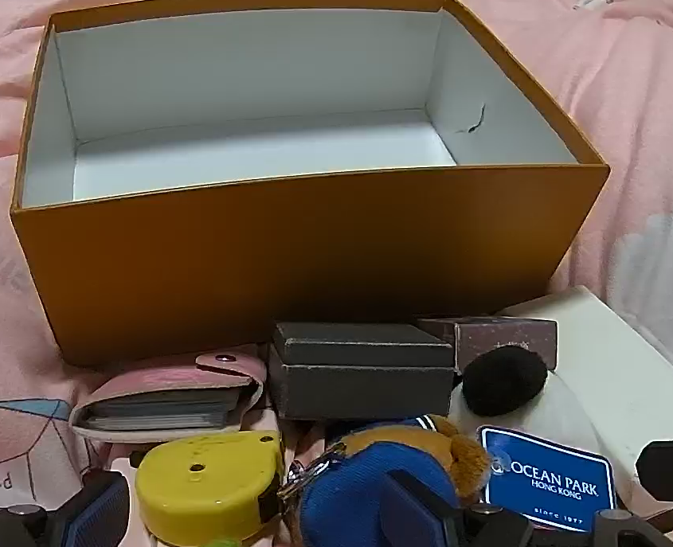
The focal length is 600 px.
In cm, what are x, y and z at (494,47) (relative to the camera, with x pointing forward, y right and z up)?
(33.3, 9.8, 13.7)

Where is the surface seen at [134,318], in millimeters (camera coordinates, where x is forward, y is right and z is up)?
(247, -88, -19)

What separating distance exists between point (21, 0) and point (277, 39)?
0.36 meters

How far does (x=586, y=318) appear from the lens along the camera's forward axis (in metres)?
0.27

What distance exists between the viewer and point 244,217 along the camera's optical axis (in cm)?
22.2

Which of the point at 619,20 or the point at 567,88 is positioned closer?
the point at 567,88

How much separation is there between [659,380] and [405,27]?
29.0 centimetres

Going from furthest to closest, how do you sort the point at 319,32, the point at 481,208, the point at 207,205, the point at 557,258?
the point at 319,32 → the point at 557,258 → the point at 481,208 → the point at 207,205

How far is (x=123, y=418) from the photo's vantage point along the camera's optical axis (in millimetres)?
227

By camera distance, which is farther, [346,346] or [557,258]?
[557,258]

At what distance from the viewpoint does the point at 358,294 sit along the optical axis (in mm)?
272

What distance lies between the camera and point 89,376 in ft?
0.85

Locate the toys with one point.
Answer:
(370, 509)

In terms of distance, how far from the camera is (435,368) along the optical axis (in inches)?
8.55

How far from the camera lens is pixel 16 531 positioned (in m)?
0.08

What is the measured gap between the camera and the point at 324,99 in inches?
17.19

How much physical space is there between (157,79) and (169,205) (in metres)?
0.22

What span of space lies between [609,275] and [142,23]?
1.041ft
